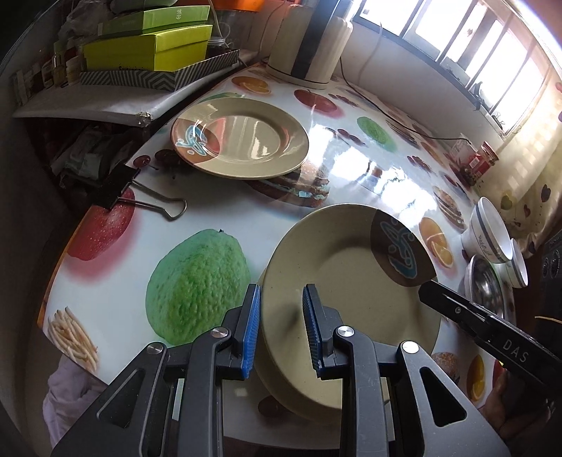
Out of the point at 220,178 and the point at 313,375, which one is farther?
the point at 220,178

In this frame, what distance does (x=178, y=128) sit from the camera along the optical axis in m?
0.18

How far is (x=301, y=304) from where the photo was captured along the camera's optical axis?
12.3 centimetres

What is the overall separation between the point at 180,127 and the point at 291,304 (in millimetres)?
197

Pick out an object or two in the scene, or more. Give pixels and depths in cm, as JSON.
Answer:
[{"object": "table", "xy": [246, 225], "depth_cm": 17.1}]

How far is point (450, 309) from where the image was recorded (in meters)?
0.11

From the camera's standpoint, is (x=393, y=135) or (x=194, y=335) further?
(x=393, y=135)

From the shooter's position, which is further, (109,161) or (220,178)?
(109,161)

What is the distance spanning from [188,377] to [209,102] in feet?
0.89

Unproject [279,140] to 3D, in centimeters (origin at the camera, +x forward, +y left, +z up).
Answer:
(22.2, 0.0, 10.5)

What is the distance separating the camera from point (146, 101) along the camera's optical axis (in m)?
0.23

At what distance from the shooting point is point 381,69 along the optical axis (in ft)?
1.45

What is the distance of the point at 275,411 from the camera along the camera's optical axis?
0.11 meters

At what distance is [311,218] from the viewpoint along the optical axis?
5.58 inches

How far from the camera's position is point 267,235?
172mm

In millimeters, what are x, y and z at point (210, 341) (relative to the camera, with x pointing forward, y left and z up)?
(71, 26, -40)

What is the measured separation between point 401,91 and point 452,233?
50.2 cm

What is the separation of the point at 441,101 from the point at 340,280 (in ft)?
2.39
